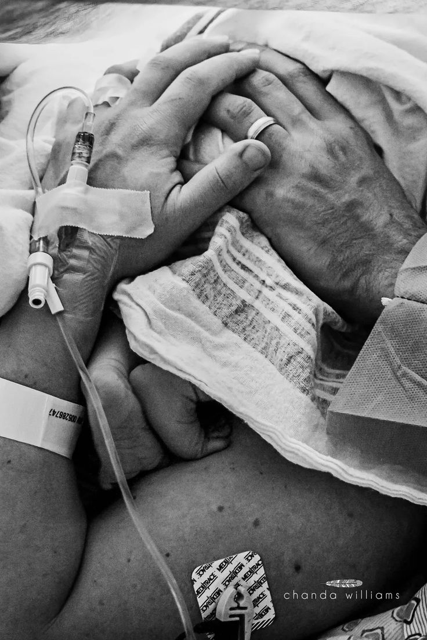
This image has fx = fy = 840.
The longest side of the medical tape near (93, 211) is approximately 64 mm.
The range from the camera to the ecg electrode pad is 442 mm.
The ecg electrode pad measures 43 mm across.
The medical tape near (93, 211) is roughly 25 mm across.
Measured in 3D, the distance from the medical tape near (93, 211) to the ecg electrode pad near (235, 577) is 215 mm.
